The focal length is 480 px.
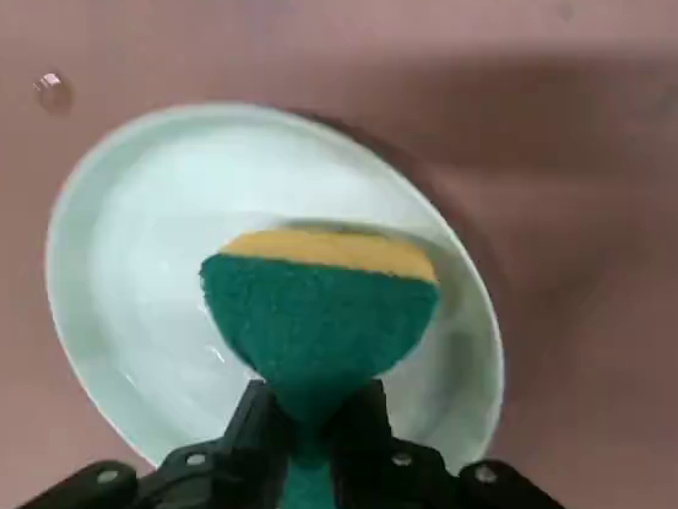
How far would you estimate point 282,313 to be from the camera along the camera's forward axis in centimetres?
13.0

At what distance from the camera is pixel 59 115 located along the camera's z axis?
0.188 m

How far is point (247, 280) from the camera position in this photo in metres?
0.132

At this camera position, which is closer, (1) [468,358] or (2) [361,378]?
(2) [361,378]

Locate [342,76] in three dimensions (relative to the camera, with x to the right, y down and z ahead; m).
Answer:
(0.001, -0.056, 0.150)

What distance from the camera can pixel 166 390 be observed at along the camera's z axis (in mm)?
223

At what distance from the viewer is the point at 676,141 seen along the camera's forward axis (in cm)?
13.0

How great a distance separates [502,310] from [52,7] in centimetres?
19.4

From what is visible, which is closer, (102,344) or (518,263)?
(518,263)

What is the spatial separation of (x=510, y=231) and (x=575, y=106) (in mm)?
41

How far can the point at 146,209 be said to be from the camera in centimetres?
18.9

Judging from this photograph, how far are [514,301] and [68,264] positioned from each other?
176 mm

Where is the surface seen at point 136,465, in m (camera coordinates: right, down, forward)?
(-0.112, 0.117, 0.261)

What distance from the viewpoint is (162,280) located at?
0.661 ft

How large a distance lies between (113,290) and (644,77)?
0.210 m

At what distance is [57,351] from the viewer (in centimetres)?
24.5

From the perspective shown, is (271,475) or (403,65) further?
(403,65)
